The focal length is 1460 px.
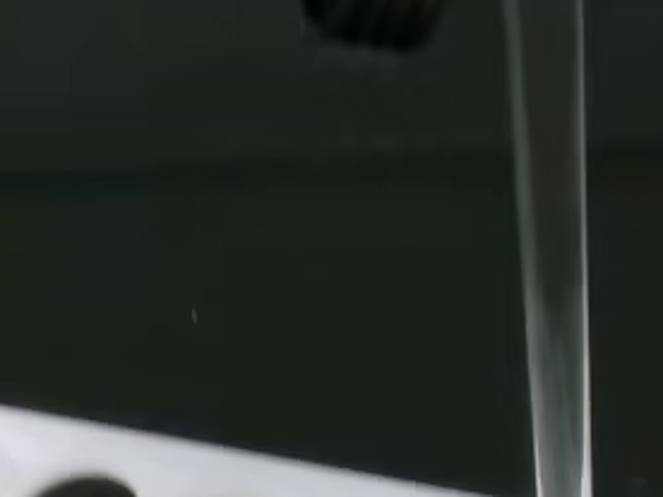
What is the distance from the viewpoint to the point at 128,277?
1.490ft

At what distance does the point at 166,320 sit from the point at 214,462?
177 mm

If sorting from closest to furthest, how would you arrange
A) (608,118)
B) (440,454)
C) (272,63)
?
(440,454) < (608,118) < (272,63)

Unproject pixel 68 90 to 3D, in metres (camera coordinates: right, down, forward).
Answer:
(-0.098, -0.059, 0.549)

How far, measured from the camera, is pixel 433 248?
45.6 cm

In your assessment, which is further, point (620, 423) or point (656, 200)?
point (656, 200)

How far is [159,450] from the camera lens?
0.870 ft

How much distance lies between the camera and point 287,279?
17.66 inches

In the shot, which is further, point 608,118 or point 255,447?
point 608,118

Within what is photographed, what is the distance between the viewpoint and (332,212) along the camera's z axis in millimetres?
474

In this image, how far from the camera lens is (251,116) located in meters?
0.524

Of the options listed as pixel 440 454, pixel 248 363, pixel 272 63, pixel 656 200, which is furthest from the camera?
pixel 272 63

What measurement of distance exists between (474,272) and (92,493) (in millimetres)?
198

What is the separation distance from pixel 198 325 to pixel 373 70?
152mm

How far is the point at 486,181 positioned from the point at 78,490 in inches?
9.69

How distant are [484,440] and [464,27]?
0.738 feet

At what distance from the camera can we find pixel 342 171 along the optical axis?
49.3 cm

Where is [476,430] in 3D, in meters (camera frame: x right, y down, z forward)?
(0.039, 0.049, 0.390)

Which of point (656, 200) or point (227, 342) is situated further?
point (656, 200)

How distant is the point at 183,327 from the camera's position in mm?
433

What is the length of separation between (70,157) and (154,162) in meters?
0.030

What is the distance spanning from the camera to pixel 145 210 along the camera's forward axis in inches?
19.01

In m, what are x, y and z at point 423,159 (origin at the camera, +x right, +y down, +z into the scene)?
(0.031, -0.030, 0.496)
